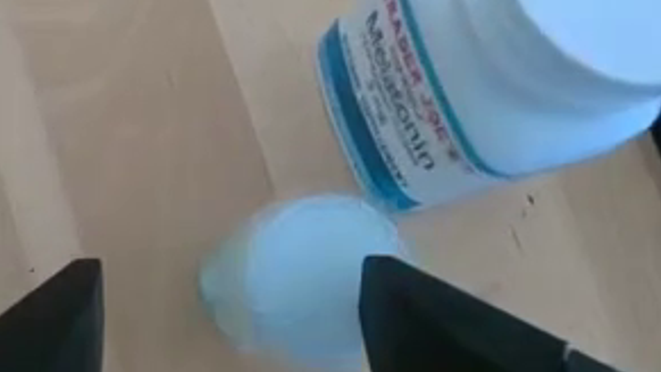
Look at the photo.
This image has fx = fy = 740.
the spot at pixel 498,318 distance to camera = 8.9cm.
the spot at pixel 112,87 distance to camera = 17.2cm.
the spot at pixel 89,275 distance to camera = 9.4cm.
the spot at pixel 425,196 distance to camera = 15.9cm.
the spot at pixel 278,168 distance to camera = 17.9cm.
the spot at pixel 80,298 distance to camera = 8.5cm.
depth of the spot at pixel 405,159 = 15.5cm.
